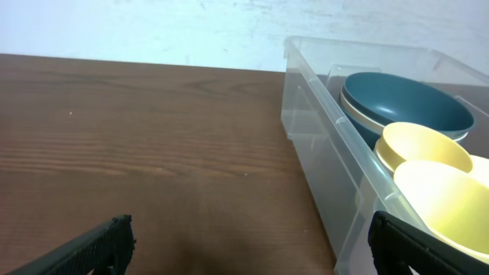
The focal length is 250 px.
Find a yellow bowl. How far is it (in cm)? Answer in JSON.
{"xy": [409, 141], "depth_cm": 24.3}
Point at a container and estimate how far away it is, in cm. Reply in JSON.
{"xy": [352, 186], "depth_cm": 20.7}
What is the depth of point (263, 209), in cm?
29.0
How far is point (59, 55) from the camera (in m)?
0.551
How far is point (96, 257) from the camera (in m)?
0.074
